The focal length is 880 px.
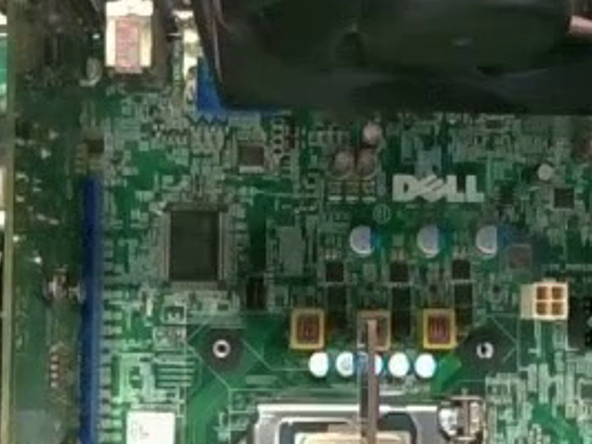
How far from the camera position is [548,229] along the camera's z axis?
25.4cm

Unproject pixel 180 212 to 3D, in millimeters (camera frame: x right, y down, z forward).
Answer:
(-33, -2, 251)

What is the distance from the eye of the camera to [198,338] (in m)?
0.248

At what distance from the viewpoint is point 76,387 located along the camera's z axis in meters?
0.227

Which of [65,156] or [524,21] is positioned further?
[65,156]

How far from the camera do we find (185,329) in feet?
0.814

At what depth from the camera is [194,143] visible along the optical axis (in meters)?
0.254

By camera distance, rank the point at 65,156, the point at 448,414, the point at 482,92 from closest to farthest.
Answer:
1. the point at 482,92
2. the point at 65,156
3. the point at 448,414

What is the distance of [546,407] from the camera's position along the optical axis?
0.812ft

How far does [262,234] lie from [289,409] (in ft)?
0.164

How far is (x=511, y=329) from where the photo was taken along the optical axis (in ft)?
0.821

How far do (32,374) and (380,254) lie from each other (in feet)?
0.344

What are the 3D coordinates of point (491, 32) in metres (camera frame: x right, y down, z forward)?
(0.034, -0.033, 0.155)

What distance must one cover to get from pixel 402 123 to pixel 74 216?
0.096 meters

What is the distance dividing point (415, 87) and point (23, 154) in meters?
0.086

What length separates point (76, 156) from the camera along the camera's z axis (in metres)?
0.231

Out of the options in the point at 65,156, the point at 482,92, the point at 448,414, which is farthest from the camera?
the point at 448,414

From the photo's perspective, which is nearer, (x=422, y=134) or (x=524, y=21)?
(x=524, y=21)

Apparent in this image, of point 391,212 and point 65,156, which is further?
point 391,212

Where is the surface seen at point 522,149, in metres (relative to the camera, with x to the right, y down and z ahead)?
(0.066, -0.021, 0.256)

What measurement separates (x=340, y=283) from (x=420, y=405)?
0.041 metres

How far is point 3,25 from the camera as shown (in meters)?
0.254

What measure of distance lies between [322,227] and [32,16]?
0.098 m
